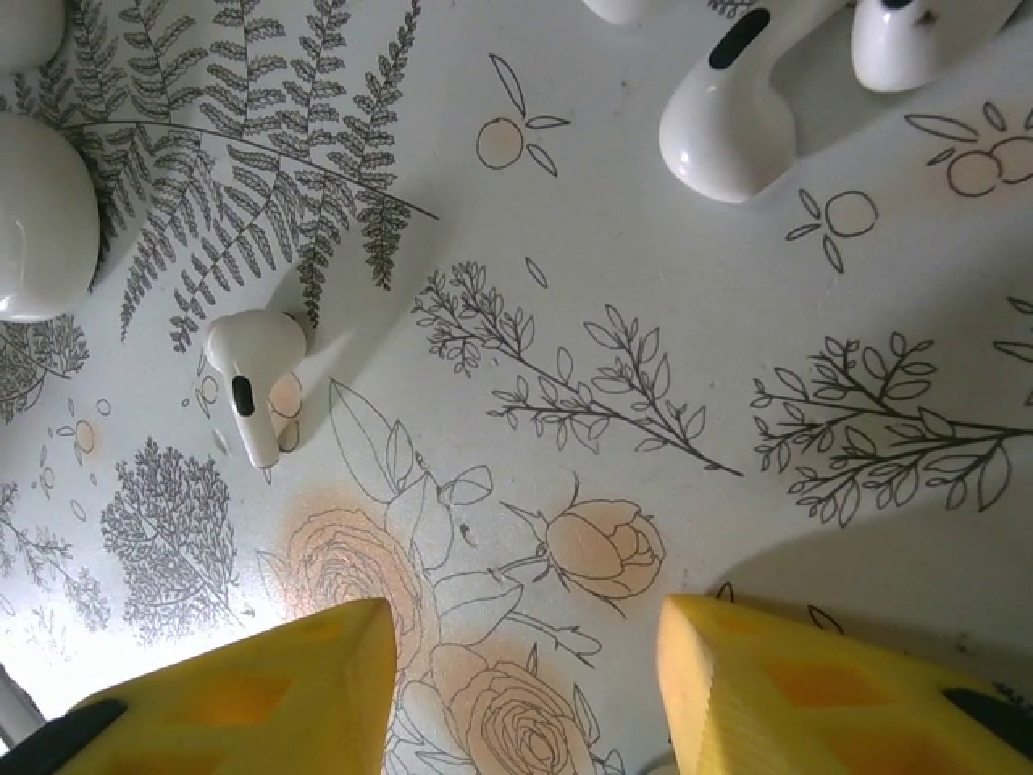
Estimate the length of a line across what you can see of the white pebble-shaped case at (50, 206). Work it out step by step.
Actual size ≈ 4.5 cm
Opposite edges: (50, 128), (50, 318)
Apparent size = 318 - 128 = 190 px
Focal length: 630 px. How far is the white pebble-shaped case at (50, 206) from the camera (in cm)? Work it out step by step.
Distance = focal length * actual size / apparent size = 630 * 4.5 / 190 = 14.9 cm
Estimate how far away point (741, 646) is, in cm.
7.3
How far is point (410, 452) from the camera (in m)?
0.114
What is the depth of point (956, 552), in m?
0.075
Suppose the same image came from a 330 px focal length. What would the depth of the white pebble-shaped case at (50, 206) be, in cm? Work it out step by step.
Distance = focal length * actual size / apparent size = 330 * 4.5 / 190 = 7.8 cm
